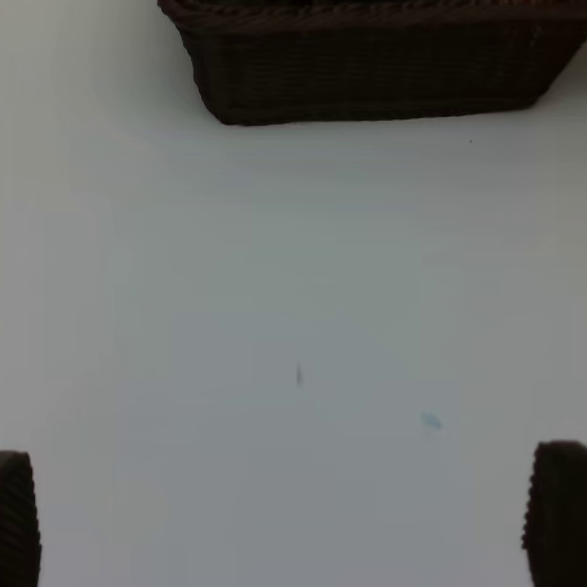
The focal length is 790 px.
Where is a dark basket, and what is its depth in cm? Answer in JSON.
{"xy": [383, 53], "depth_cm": 48.8}
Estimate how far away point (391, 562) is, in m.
0.37
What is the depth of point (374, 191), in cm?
50.9
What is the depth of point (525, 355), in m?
0.44
